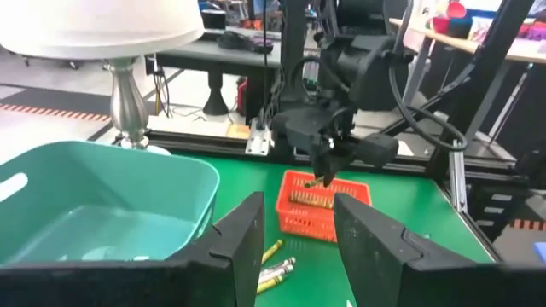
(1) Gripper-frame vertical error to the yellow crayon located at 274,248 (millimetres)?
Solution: Down 220 millimetres
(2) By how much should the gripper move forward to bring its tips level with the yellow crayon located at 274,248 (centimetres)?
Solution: 25.0 centimetres
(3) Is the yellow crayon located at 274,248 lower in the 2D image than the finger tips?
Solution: Yes
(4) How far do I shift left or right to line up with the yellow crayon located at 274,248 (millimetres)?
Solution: Left 13 millimetres
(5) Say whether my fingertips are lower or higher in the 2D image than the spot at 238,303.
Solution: Higher
